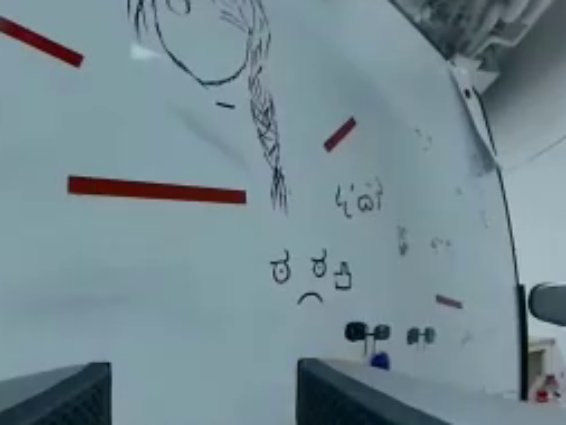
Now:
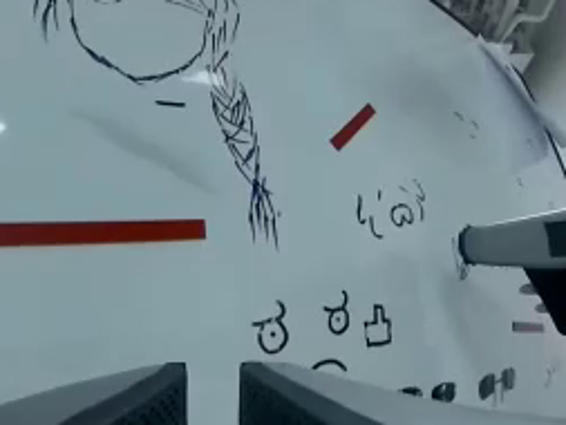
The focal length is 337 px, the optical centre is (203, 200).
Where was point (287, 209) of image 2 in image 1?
[294, 190]
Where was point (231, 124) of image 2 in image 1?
[262, 124]
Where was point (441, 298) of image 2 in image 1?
[387, 267]
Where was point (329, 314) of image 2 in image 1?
[314, 263]
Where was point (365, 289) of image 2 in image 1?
[337, 250]
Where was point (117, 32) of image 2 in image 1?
[188, 41]
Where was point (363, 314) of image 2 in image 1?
[334, 266]
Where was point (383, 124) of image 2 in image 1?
[361, 133]
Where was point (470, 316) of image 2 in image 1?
[406, 283]
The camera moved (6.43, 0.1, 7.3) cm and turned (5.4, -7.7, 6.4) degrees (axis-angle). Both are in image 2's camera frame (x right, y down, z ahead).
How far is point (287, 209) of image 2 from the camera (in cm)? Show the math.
Same point in image 1: (294, 190)
Lens distortion: small
Without the rotation = (294, 190) rotated by (-5.4, 7.7, -6.4) degrees = (345, 209)
Disparity in x = 345 - 287 = 58 px
Pixels from centre = 345 - 203 = 142 px
Depth = (focal length * move right - pixels from centre * move ahead) / disparity = (337 * 6.43 - 142 * 7.3) / 58 = (2166.91 - 1036.6) / 58 = 1130.31 / 58 = 19.5 cm
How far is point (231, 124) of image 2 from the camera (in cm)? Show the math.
Same point in image 1: (262, 124)
Lens distortion: small
Without the rotation = (262, 124) rotated by (-5.4, 7.7, -6.4) degrees = (301, 146)
Disparity in x = 301 - 231 = 70 px
Pixels from centre = 301 - 203 = 98 px
Depth = (focal length * move right - pixels from centre * move ahead) / disparity = (337 * 6.43 - 98 * 7.3) / 70 = (2166.91 - 715.4) / 70 = 1451.51 / 70 = 20.7 cm
